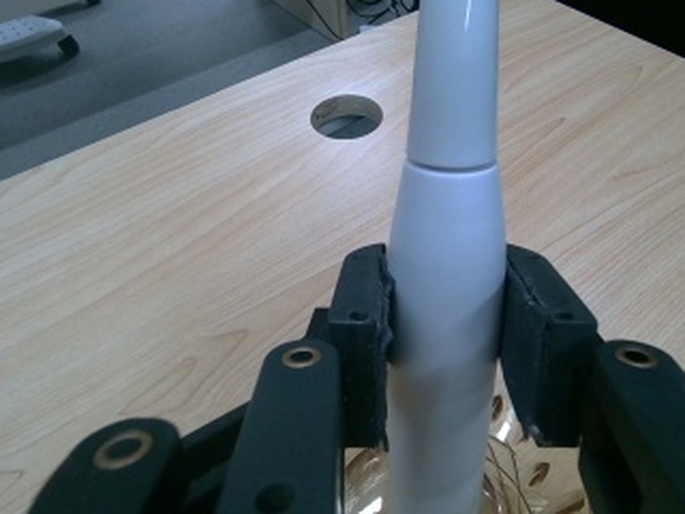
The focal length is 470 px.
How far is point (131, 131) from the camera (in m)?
0.311
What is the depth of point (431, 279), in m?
0.090
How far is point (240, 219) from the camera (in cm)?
26.3
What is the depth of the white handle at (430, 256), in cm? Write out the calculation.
True size ~ 2.4 cm
Edge pixels: (388, 256), (506, 257)
Size in the image = sqrt((506 - 388)**2 + (257 - 256)**2) = 118 px
Depth = focal length * true size / size in the image = 470 * 2.4 / 118 = 9.6 cm
